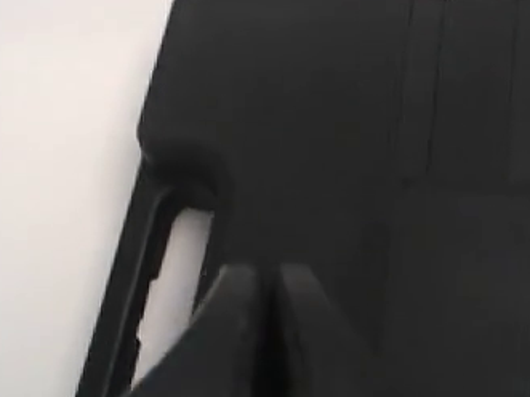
From the hand's current position, the case lid near column 450, row 156 is to the right.
The case lid near column 450, row 156 has a depth from the camera of 27.8 centimetres.
